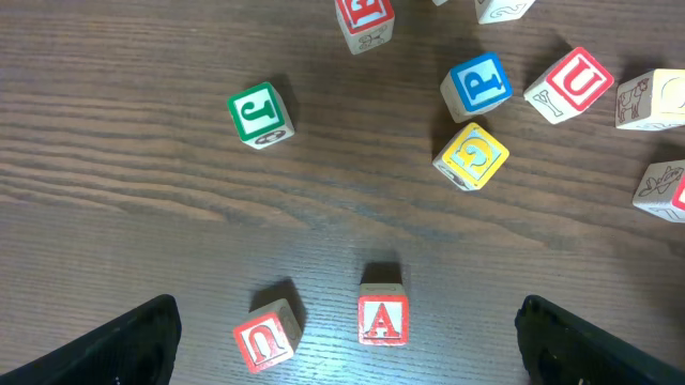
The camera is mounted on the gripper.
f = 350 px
My fingers need to get to the cube seen at 382,319. Left or right, up or down, forward or back, by how much each?
A. 23 millimetres right / 87 millimetres up / 82 millimetres forward
B. 23 millimetres left / 87 millimetres down / 82 millimetres forward
C. 23 millimetres right / 87 millimetres down / 82 millimetres forward
D. 23 millimetres left / 87 millimetres up / 82 millimetres forward
C
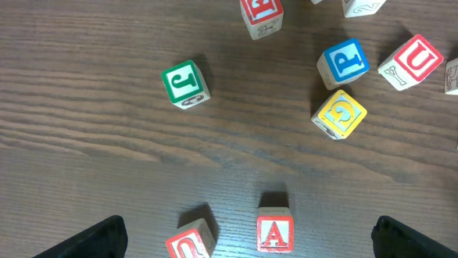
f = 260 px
My fingers need to get to the yellow cube. Left or right, up or down, forward or back, by how much each?
A. 76 millimetres left / 0 millimetres up / 125 millimetres forward
B. 76 millimetres right / 0 millimetres up / 125 millimetres forward
B
